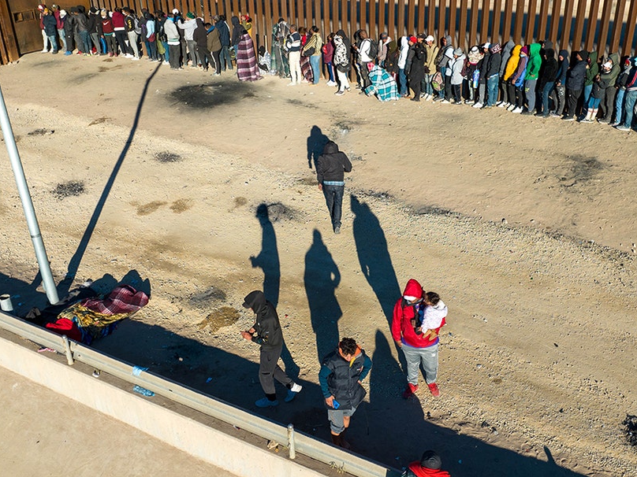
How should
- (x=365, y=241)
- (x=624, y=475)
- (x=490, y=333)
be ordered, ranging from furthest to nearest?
1. (x=365, y=241)
2. (x=490, y=333)
3. (x=624, y=475)

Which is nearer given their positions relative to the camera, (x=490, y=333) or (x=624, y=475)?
(x=624, y=475)

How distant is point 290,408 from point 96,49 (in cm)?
1634

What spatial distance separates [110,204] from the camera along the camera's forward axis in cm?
1192

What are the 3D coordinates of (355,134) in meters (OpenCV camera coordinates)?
(0.79, -2.18, 13.94)

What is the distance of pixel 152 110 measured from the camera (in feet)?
52.2

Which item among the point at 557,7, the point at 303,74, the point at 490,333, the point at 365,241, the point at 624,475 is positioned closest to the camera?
the point at 624,475

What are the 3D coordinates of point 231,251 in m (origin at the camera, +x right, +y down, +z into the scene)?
(-1.35, 0.20, 10.37)

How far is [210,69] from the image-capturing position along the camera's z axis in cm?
1850

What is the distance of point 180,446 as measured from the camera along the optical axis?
7.22 metres

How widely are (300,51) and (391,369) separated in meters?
10.8

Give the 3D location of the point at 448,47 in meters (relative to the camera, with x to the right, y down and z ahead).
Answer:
(2.90, -4.25, 14.66)

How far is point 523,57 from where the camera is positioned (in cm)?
1348

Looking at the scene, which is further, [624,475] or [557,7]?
[557,7]

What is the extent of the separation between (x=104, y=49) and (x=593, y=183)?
15.2 meters

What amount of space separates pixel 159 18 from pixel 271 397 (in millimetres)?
14737

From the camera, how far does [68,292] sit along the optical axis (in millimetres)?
9649

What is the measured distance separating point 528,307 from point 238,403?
13.2ft

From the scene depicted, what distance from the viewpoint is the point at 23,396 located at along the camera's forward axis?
831 cm

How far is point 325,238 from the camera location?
10.6 meters

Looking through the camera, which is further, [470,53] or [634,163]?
[470,53]

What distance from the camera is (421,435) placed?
698cm

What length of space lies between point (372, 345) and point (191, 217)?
14.6 ft
